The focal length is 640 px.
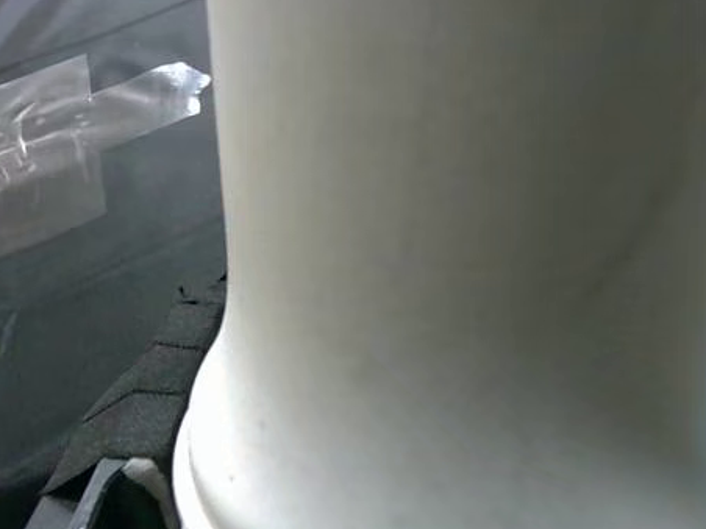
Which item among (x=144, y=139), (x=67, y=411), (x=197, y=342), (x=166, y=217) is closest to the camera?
(x=197, y=342)

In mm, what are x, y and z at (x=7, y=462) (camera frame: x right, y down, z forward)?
(-90, 51, 170)

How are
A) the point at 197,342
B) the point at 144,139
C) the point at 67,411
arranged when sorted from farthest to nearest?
the point at 144,139
the point at 67,411
the point at 197,342

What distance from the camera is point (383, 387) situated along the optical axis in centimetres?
6.1

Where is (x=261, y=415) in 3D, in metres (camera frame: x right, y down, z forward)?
(-0.009, 0.015, 0.065)

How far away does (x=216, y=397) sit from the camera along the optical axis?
0.225 ft

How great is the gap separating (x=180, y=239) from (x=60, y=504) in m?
0.160

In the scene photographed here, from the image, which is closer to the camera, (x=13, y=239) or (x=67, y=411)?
(x=67, y=411)

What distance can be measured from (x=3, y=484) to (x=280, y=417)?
13.6cm

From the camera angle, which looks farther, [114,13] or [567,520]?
[114,13]

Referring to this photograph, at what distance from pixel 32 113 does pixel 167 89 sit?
0.070 m

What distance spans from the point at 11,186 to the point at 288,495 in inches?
9.83

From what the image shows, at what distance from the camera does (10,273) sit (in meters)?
0.226

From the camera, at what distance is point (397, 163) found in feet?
0.163

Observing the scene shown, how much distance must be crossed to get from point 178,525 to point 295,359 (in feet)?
0.070

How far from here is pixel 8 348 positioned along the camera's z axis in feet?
0.654

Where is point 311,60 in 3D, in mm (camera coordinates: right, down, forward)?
(-3, -16, 48)

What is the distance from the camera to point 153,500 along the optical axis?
0.067 m

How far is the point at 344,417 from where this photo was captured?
0.062 metres

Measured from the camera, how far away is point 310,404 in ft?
0.207

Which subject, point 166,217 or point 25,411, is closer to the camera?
point 25,411

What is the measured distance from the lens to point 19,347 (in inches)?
7.83

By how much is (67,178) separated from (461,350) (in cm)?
24.3
